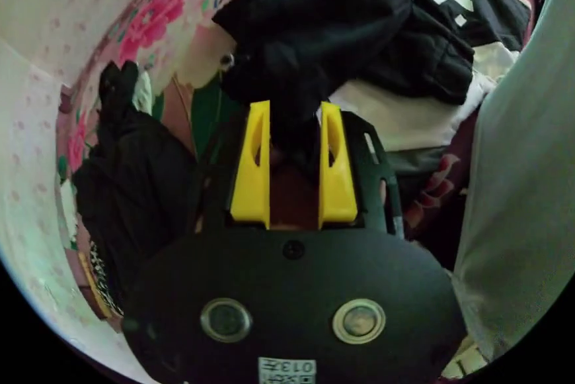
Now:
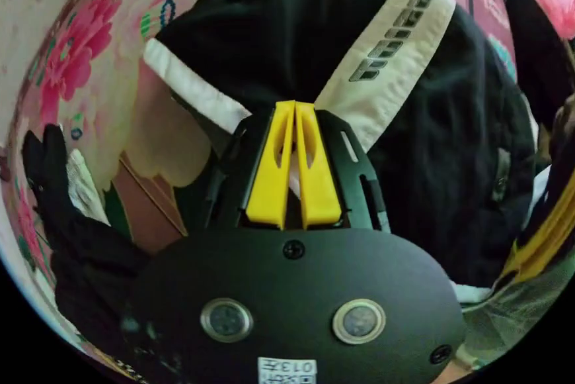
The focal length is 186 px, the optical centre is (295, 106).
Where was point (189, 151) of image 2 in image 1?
[208, 70]
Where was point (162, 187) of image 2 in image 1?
[188, 88]
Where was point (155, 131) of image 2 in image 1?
[195, 61]
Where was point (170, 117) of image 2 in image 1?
[205, 54]
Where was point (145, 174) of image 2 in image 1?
[183, 83]
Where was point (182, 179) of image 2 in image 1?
[199, 84]
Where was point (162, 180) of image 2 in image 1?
[190, 85]
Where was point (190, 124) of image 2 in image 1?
[213, 57]
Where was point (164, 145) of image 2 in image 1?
[198, 67]
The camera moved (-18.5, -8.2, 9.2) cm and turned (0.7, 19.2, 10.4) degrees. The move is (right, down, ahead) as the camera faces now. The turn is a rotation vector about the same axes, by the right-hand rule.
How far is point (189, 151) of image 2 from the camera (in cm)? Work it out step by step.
Same point in image 1: (208, 70)
Lens distortion: too large to triangulate
Depth by eye ≈ 20.3 cm
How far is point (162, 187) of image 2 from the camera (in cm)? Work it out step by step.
Same point in image 1: (188, 88)
Lens distortion: too large to triangulate
Depth by eye ≈ 18.8 cm
